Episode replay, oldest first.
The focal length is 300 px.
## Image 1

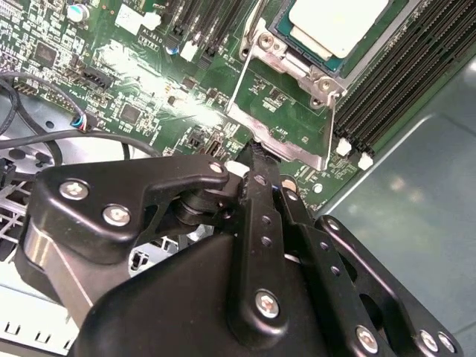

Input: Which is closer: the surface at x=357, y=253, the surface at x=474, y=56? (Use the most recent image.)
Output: The surface at x=357, y=253
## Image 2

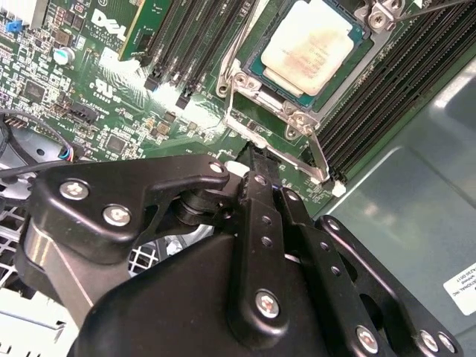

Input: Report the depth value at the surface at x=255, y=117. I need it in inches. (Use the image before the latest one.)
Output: 7.9in
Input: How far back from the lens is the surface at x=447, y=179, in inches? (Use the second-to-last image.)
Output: 6.3in
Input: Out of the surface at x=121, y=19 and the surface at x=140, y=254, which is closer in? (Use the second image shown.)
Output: The surface at x=121, y=19
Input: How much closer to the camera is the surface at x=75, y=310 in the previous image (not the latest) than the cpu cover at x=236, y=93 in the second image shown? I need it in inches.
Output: 5.1in
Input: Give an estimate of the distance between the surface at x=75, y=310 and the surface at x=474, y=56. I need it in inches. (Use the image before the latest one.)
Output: 9.4in
